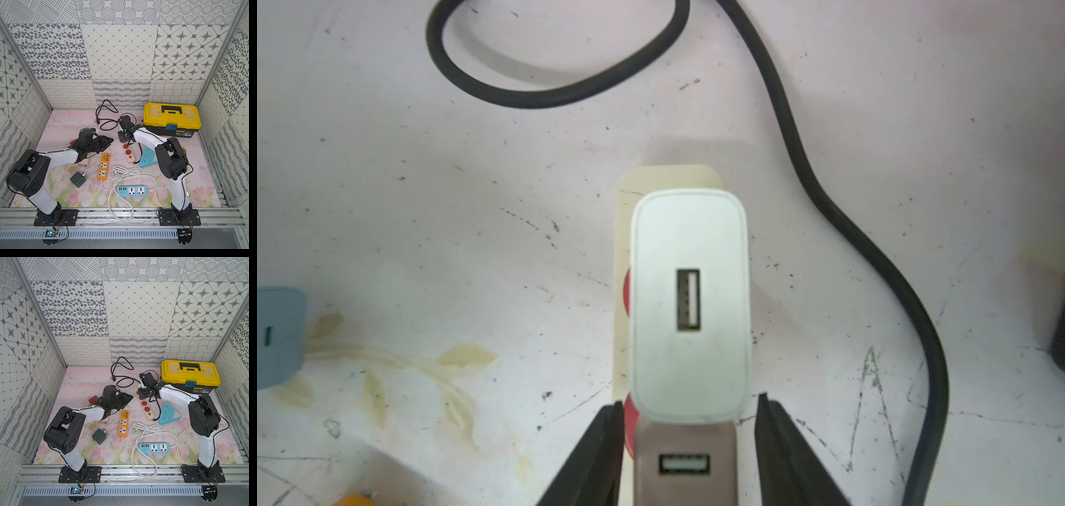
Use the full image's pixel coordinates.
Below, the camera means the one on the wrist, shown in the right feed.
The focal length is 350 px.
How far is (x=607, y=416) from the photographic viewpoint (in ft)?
0.29

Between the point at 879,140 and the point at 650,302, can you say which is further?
the point at 879,140

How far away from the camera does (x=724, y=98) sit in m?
0.17

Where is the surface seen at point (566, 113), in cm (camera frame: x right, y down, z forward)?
(-4.8, -6.7, 17.7)

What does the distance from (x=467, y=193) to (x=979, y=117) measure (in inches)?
10.05

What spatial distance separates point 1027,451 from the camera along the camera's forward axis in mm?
143

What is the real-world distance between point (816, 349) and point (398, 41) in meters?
0.26

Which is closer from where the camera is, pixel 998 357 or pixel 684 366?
pixel 684 366

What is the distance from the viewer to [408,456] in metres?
0.18

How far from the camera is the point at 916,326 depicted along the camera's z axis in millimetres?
150

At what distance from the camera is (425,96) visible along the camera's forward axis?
18.7cm

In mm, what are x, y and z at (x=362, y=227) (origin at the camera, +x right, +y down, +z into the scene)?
(-151, -13, 187)

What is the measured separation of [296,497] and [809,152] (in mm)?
285

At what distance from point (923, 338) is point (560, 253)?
0.561ft

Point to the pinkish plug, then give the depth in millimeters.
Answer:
(686,501), 85 millimeters

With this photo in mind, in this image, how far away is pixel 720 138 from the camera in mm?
167

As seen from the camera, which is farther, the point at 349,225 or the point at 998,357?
the point at 349,225

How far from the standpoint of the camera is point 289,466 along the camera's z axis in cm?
18.3
